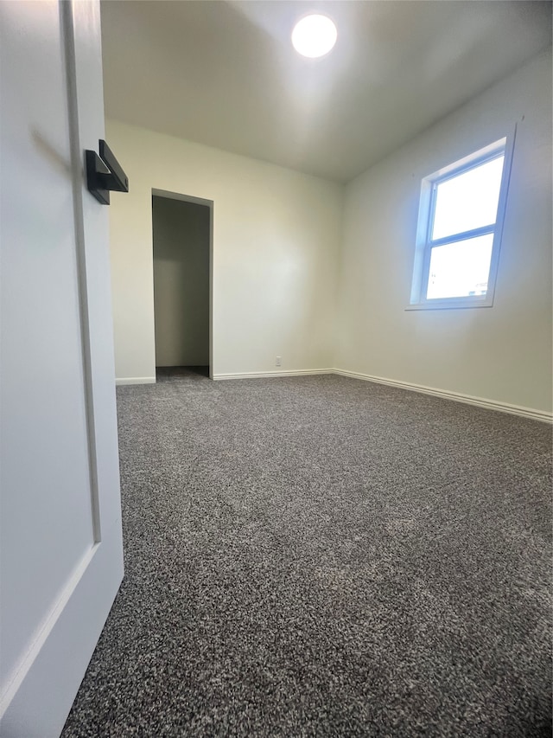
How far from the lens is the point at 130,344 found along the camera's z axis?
3.05m

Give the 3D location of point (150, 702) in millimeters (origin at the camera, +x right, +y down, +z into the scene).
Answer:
(-214, 567, 467)

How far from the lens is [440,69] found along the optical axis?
214 centimetres

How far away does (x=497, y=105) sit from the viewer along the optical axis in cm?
227

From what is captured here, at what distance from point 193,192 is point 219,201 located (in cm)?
29

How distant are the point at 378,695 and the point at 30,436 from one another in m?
0.72

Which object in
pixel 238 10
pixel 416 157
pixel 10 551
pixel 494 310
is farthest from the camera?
pixel 416 157

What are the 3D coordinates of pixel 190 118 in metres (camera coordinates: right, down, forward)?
(-0.84, -2.46, 2.69)

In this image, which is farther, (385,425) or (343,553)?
(385,425)

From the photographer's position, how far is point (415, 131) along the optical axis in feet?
9.27

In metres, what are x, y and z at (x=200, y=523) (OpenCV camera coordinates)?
(-0.25, 0.51, 0.91)

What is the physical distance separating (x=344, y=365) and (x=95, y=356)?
373cm

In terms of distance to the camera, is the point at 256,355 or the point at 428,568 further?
the point at 256,355

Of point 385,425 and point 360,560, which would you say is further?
point 385,425

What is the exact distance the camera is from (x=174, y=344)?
456 cm

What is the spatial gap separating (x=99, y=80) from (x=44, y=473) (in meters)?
0.77

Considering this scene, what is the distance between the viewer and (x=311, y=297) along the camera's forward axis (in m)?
3.90

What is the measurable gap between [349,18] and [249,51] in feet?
2.39

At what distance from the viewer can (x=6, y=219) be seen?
1.04 ft

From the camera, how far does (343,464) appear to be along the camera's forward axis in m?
1.34

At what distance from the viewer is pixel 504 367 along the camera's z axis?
2332 mm

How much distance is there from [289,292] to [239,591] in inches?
137

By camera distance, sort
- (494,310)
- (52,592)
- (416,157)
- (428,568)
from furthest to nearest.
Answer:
(416,157), (494,310), (428,568), (52,592)
